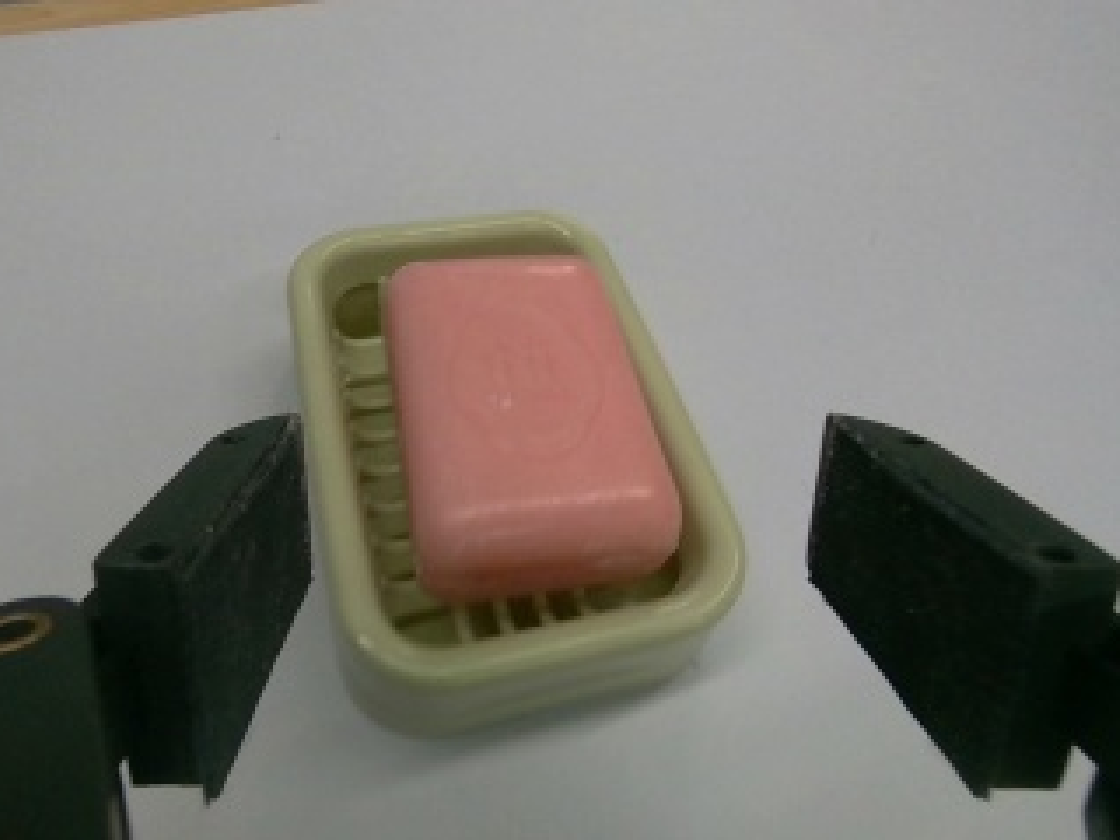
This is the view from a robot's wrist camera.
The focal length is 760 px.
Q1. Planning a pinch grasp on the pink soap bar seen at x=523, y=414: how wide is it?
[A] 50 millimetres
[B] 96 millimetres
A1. A

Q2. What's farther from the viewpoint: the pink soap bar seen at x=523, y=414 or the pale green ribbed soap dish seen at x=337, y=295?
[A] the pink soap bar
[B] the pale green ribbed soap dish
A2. B

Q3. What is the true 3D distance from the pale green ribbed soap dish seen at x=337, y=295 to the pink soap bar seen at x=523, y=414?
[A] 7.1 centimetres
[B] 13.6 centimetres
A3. A

